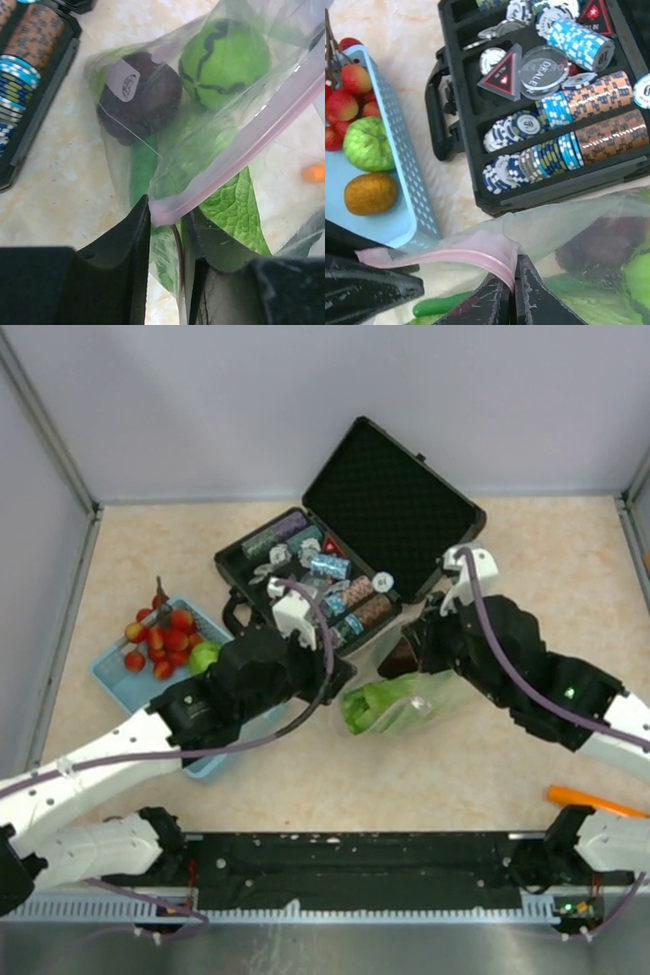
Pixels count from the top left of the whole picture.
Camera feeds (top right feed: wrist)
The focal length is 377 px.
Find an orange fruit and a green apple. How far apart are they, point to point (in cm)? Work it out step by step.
Orange fruit: at (370, 193), depth ≈ 45.9 cm
Green apple: at (368, 142), depth ≈ 45.4 cm
Offset across the image ≈ 6.1 cm
Depth offset = 45.9 − 45.4 = 0.5 cm
Distance = √(offset across the image² + depth offset²) = √(6.1² + 0.5²) = 6.1 cm
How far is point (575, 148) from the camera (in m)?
0.381
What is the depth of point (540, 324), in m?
0.081
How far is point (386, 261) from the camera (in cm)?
21.7
